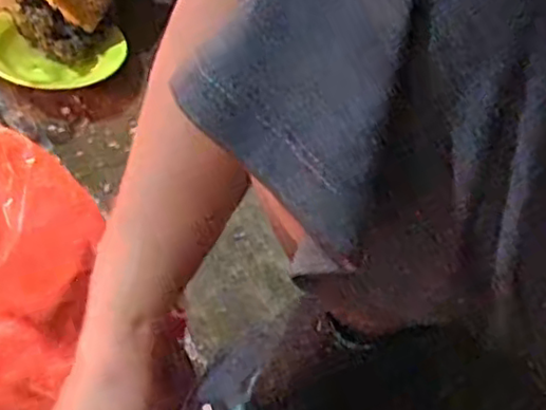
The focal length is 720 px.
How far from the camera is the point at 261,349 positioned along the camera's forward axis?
0.54m

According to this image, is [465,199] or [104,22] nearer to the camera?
[465,199]

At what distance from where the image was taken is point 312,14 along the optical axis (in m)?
0.20

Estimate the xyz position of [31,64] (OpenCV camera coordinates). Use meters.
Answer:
(-0.233, -0.135, 0.664)

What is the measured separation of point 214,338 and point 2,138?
9.48 inches

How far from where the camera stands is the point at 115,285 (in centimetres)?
36.1

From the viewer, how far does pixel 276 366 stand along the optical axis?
1.731 ft

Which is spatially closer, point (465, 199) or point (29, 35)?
point (465, 199)

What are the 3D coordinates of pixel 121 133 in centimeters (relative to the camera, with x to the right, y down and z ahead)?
(-14.4, -6.8, 67.0)

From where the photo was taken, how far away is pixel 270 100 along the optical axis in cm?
20.5

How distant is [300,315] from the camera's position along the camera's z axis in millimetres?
532

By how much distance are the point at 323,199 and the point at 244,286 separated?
16.75 inches

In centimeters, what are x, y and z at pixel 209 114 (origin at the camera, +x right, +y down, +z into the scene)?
(-1.9, -2.6, 20.8)

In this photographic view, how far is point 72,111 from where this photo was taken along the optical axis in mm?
672

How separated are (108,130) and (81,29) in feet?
0.35

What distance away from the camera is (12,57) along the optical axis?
25.96 inches

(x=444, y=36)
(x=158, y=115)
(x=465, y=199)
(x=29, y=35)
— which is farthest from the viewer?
(x=29, y=35)

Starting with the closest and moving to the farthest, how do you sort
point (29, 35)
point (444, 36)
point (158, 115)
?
point (444, 36) < point (158, 115) < point (29, 35)

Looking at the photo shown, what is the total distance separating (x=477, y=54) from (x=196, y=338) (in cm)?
44.0

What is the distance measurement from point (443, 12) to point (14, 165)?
34.9 centimetres

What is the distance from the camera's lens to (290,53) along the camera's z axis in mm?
205

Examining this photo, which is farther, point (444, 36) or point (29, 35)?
point (29, 35)

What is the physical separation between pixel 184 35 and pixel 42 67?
322 mm
